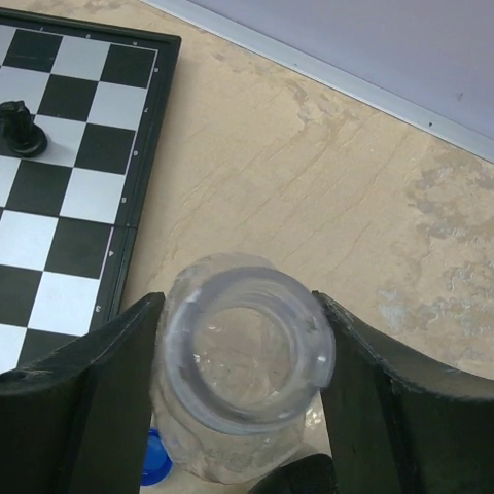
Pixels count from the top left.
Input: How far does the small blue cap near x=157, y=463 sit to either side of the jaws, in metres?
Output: left 0.046 meters
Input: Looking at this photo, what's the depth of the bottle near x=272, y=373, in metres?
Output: 0.131 meters
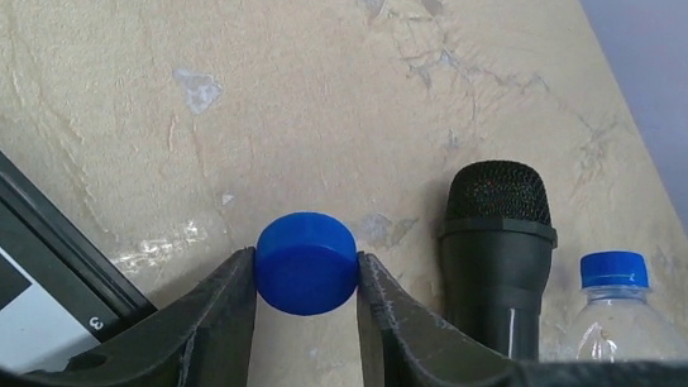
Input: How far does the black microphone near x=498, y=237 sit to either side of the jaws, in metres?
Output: right 0.075 meters
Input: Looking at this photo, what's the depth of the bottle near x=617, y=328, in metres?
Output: 0.243 meters
